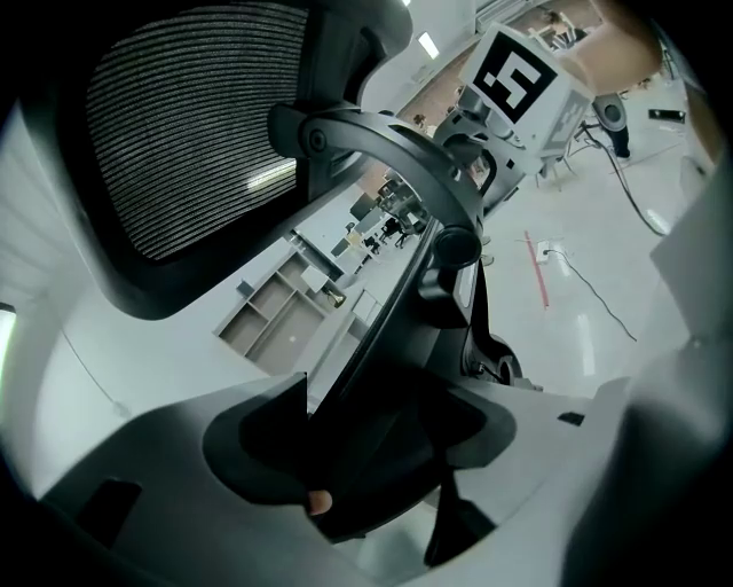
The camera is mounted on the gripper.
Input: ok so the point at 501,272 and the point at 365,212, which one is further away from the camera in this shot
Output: the point at 365,212
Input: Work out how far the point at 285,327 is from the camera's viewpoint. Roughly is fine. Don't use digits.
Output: one hundred twenty-five centimetres
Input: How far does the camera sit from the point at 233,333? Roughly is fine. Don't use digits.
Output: one hundred centimetres
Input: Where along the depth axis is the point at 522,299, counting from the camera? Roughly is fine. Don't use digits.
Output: ninety-one centimetres
